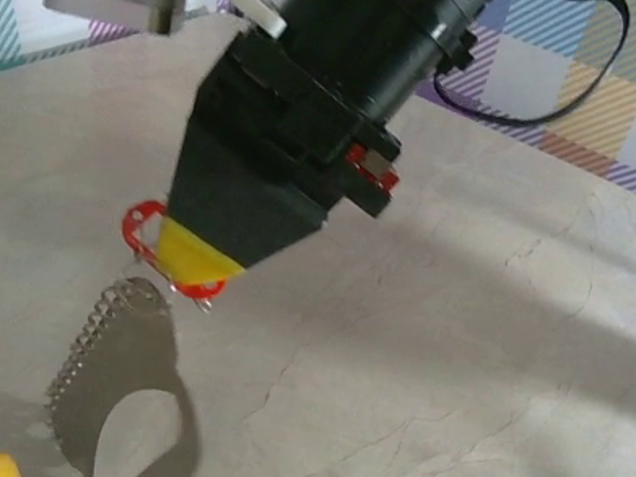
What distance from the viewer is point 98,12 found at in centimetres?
20.4

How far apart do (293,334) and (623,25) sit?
0.483 m

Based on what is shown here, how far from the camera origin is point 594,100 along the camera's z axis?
708 millimetres

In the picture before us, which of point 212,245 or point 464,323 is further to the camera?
point 464,323

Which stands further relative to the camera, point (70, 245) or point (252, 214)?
point (70, 245)

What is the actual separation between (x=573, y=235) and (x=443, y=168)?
5.47 inches

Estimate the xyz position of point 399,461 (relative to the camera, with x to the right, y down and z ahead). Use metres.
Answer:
(0.046, 0.127, 0.360)

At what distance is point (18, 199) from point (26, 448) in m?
0.229

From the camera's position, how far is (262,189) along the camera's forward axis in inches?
8.67

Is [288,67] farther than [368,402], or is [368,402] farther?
[368,402]

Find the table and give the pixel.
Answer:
[479, 393]

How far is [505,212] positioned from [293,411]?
0.301m

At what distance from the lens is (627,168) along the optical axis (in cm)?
71.6

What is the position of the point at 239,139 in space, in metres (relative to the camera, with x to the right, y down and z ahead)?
(-0.026, -0.034, 0.218)

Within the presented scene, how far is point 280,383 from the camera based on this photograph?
0.393 m

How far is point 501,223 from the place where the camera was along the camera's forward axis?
1.849ft

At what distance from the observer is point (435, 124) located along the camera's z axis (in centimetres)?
69.9

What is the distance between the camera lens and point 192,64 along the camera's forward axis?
29.05 inches
